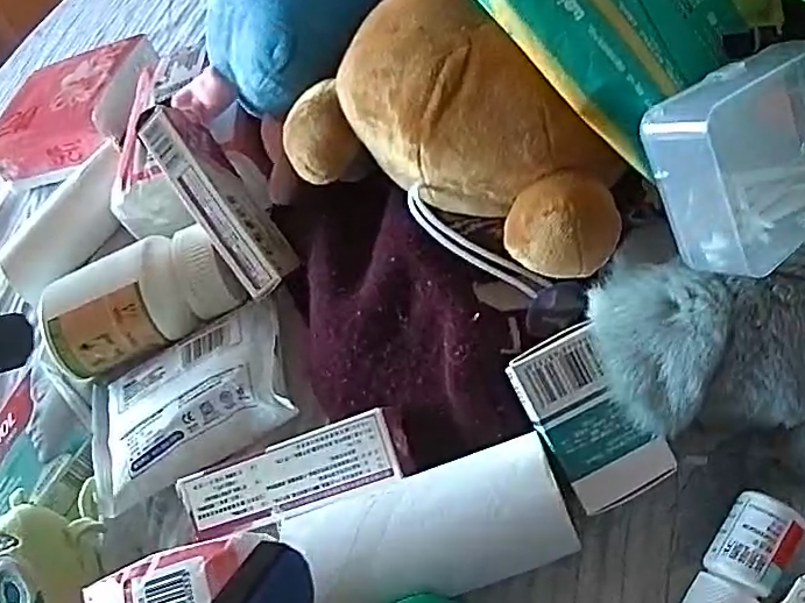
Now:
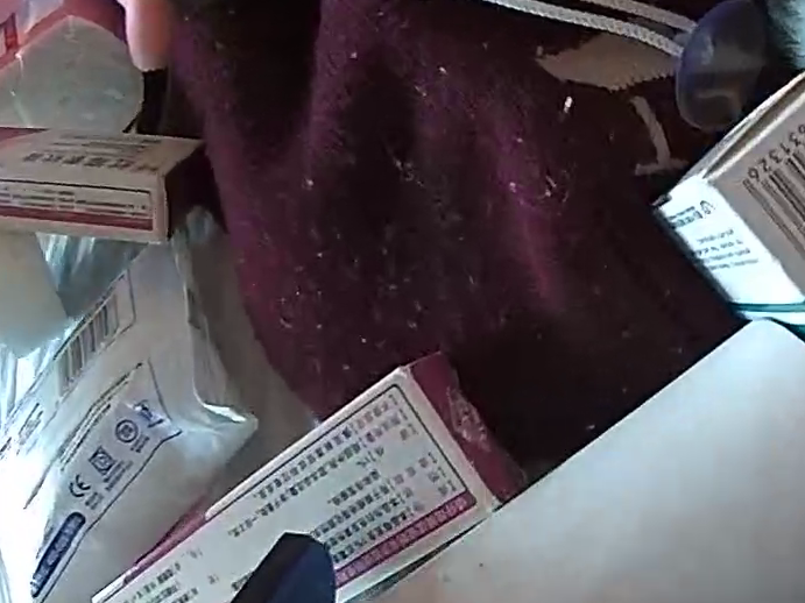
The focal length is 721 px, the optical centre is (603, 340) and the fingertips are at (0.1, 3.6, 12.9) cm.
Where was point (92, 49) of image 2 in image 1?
[248, 176]
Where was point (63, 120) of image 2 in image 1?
[223, 210]
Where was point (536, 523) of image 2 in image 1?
[400, 493]
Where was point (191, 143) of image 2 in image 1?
[299, 261]
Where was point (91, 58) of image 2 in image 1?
[248, 182]
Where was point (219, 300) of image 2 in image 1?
[289, 345]
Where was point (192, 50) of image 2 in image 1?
[309, 210]
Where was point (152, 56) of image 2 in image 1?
[282, 196]
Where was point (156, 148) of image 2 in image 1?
[282, 255]
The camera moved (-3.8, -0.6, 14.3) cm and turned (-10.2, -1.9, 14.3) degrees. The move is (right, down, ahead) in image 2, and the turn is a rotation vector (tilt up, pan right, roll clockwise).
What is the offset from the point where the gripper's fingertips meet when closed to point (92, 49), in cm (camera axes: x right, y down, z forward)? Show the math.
In image 1: (248, 176)
Lens distortion: too large to triangulate
Depth ≈ 13.9 cm
Right of the camera ≈ -13.1 cm
Down from the camera ≈ -7.5 cm
From the fingertips = (right, down, depth) - fingertips = (-13.1, -7.5, 13.9) - (0.1, 3.6, 12.9) = (-13.2, -11.1, 1.0) cm
Is that point where the fingertips would close? no
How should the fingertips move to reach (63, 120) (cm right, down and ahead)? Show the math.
In image 1: (223, 210)
Lens distortion: too large to triangulate
Depth ≈ 14.2 cm
Right of the camera ≈ -14.1 cm
Down from the camera ≈ -5.8 cm
From the fingertips = (right, down, depth) - fingertips = (-14.1, -5.8, 14.2) - (0.1, 3.6, 12.9) = (-14.2, -9.4, 1.3) cm
Is that point where the fingertips would close? no
